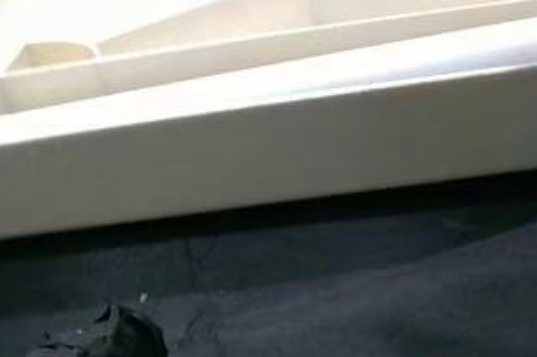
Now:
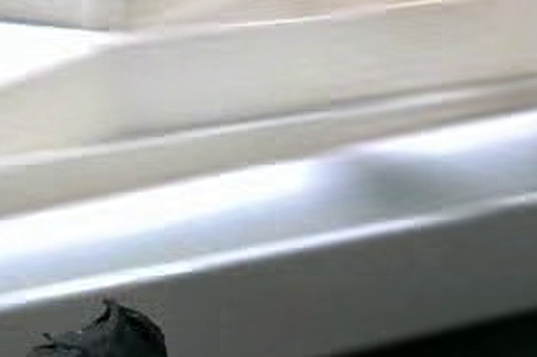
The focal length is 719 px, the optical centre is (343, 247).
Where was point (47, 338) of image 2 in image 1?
on the gripper
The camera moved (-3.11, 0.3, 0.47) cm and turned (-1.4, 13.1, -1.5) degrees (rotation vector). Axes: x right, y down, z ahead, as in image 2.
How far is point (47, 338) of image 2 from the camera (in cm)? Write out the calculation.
In image 1: it moves with the camera, so can't triangulate
Depth ≈ 10.4 cm
